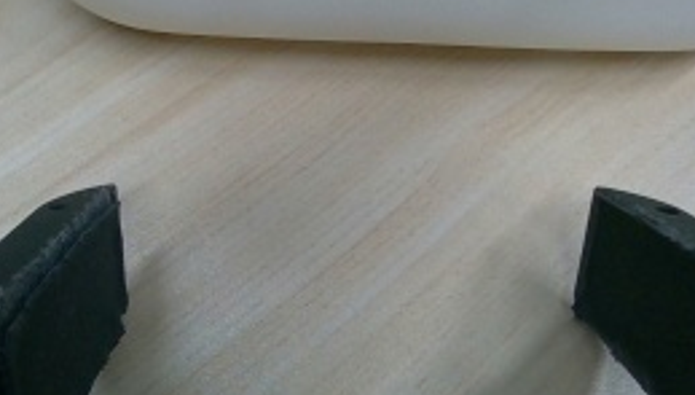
Query: How far away does the point at (492, 256) sit from the point where this was shot in millimeters?
Result: 119
Query: How far off is the point at (446, 245) from whoever took this picture in millimeters?
Result: 120
Query: Relative to the point at (546, 321), how far back does the point at (481, 57) sit in millimeters?
Result: 38
Query: How far away does the point at (452, 17) sit from the point where this was shot in millimeters?
Result: 128
